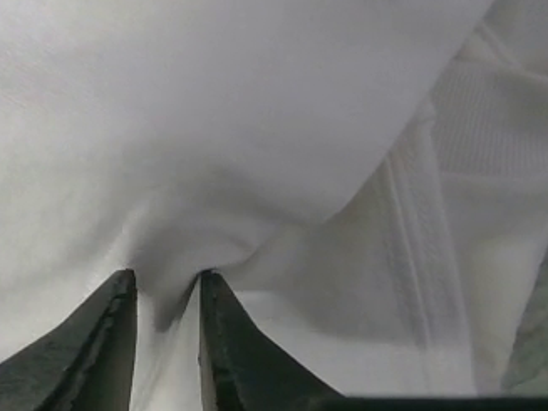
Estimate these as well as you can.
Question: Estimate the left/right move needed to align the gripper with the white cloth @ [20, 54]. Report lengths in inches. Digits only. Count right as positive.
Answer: -1

